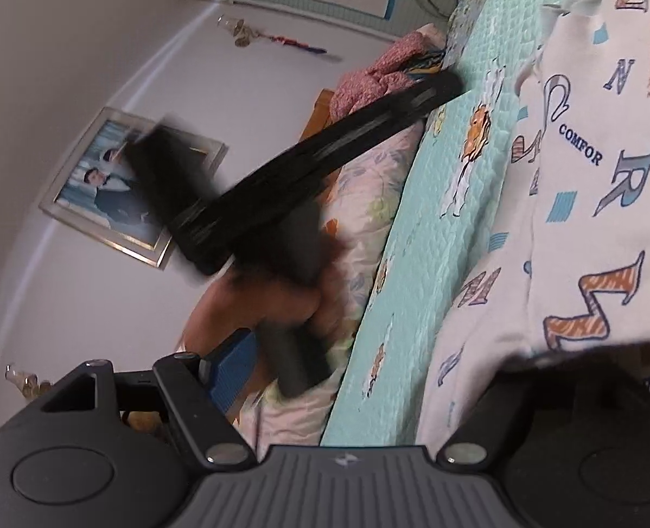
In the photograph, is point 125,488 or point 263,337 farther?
point 263,337

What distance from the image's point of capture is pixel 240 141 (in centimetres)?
207.9

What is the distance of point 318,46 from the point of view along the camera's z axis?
7.702ft

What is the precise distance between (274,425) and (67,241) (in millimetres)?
1605

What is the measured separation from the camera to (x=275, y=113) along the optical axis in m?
2.152

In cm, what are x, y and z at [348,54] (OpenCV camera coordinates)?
(13.8, -133.6, 234.5)

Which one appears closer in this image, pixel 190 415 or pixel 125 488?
pixel 125 488

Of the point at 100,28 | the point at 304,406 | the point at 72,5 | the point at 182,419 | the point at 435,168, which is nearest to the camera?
the point at 182,419

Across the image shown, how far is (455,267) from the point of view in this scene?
1.001ft

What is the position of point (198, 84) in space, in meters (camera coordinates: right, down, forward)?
(-0.781, -1.076, 2.206)

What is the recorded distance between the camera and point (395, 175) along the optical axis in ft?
3.866

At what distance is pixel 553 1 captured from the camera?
0.216 meters

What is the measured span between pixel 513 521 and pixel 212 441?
0.166 feet

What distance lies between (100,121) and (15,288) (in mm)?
1099

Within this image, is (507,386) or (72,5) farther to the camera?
(72,5)

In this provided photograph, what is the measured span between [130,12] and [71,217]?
1.388 metres

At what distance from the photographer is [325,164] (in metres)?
0.187

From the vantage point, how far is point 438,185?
1.819 feet

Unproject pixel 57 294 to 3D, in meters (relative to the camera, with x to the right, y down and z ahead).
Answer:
(-1.366, 0.176, 1.735)

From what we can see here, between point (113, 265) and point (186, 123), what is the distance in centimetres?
89.2

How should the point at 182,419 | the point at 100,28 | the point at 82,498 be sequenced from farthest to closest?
1. the point at 100,28
2. the point at 182,419
3. the point at 82,498

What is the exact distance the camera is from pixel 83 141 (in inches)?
79.82

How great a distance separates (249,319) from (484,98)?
13.53 inches
